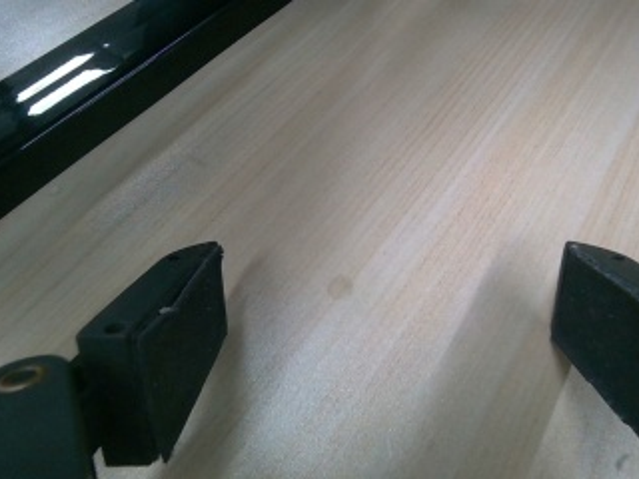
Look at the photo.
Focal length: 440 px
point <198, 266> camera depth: 81 mm
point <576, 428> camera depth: 89 mm
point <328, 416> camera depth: 93 mm
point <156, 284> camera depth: 74 mm
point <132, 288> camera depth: 72 mm
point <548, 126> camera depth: 131 mm
